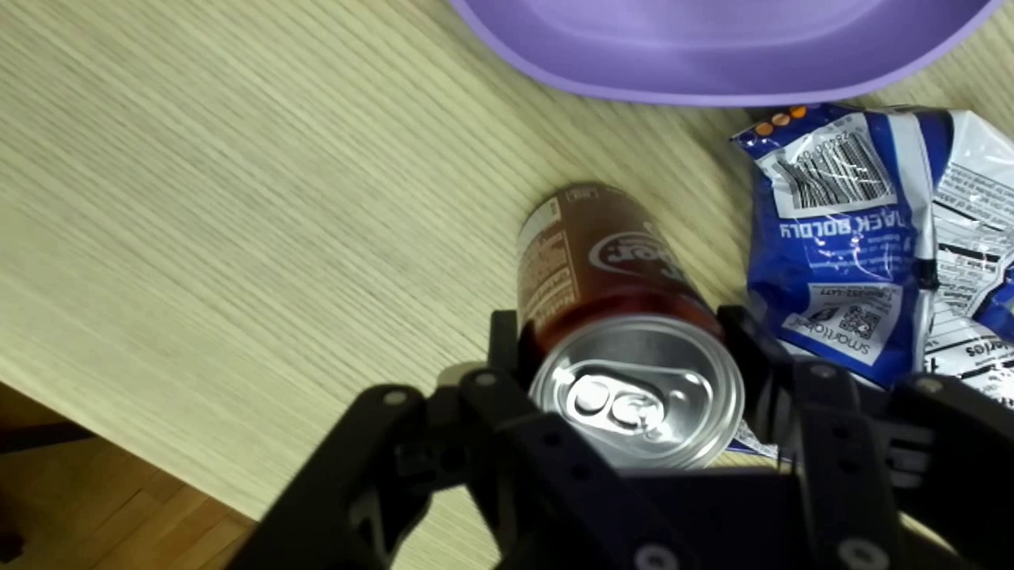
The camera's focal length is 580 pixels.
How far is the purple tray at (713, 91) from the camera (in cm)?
17.7
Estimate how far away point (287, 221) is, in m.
0.232
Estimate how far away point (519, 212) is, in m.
0.231
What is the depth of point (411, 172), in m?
0.223
